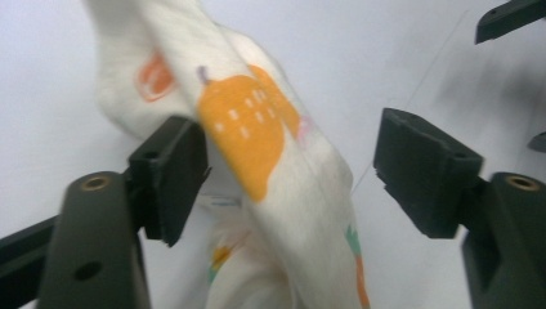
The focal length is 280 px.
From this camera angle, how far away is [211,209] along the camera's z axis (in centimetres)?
15.3

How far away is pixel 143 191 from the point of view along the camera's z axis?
76 mm

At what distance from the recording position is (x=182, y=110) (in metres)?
0.10

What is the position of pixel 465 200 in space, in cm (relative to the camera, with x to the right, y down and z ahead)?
(5.4, 1.3, 7.8)

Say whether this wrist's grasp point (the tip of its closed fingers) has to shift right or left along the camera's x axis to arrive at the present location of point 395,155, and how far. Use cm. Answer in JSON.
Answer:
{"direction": "right", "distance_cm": 4.0}

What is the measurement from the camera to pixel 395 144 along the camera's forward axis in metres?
0.10

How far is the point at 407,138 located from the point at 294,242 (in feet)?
0.17

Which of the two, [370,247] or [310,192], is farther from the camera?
[370,247]

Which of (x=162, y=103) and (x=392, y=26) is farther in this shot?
(x=392, y=26)

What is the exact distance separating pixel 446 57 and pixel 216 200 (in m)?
0.24

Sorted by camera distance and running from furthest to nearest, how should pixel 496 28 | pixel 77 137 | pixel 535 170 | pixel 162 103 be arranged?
1. pixel 535 170
2. pixel 496 28
3. pixel 77 137
4. pixel 162 103

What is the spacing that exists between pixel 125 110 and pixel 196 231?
0.07 m

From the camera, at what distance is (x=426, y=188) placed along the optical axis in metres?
0.09

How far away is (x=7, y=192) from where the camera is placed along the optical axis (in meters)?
0.14

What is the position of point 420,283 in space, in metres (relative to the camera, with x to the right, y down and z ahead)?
(0.086, 0.075, 0.161)

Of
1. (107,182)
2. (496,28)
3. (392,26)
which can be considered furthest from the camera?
(392,26)

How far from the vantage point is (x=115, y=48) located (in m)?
0.10

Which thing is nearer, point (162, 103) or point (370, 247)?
point (162, 103)

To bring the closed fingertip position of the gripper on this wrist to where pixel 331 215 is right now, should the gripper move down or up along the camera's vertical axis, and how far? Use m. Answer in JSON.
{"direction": "down", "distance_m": 0.026}

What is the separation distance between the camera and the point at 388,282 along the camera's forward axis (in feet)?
0.52

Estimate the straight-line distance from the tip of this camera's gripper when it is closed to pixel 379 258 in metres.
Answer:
0.10

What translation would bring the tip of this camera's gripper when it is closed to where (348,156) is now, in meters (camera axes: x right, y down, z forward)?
(0.046, 0.006, 0.080)

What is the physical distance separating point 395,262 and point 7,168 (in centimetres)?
22.0

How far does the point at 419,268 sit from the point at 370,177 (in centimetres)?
6.1

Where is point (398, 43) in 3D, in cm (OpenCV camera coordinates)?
(11.1, -9.9, 24.6)

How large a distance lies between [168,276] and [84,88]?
12.6 centimetres

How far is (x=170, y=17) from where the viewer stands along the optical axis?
0.09 m
